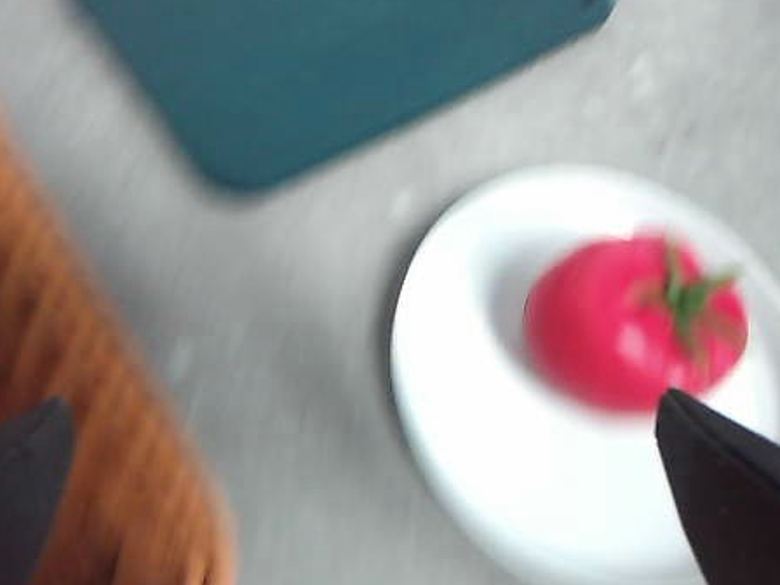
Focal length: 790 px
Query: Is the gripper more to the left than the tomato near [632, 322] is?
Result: Yes.
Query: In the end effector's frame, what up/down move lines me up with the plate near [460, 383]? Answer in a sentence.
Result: It's 10.7 cm down in the gripper's frame.
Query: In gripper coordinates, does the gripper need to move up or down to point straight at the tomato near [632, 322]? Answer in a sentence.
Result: Move the gripper down.
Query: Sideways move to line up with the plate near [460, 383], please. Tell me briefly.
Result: About 3.8 cm right, I think.
